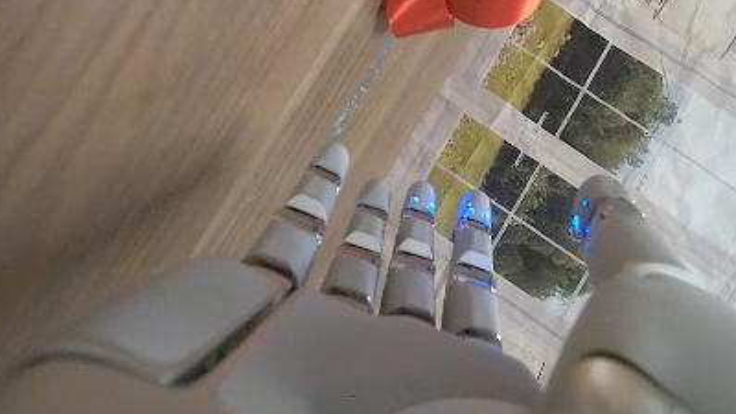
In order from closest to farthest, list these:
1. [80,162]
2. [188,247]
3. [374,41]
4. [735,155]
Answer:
[80,162], [188,247], [374,41], [735,155]

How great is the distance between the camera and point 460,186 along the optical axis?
56.2cm

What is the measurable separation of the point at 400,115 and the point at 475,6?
21.3 cm

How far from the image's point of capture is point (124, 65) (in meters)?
0.148

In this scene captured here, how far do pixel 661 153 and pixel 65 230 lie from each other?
0.617 metres

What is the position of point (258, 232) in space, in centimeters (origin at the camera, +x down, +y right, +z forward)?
(1.7, -7.3, 31.1)

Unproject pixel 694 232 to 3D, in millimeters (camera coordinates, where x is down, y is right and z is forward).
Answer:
(32, 452, 489)

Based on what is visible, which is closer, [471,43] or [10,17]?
[10,17]

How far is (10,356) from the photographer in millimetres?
179

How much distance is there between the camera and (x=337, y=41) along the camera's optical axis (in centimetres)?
25.2

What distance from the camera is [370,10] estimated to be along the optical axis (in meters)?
0.265

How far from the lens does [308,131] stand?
0.288 metres

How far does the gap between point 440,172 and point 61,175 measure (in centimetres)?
46.3

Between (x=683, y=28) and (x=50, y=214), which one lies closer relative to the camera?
(x=50, y=214)

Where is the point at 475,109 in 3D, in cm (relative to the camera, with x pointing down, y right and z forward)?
(-12.8, 15.5, 56.4)

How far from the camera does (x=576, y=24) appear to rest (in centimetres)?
54.1

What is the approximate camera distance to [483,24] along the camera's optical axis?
0.856ft

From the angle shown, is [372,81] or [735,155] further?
[735,155]

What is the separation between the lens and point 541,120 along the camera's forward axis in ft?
1.785

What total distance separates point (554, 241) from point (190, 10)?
19.81 inches

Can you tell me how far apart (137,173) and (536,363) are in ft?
1.704

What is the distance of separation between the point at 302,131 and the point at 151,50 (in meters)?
0.129

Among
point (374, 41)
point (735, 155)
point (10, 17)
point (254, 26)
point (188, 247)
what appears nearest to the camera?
point (10, 17)
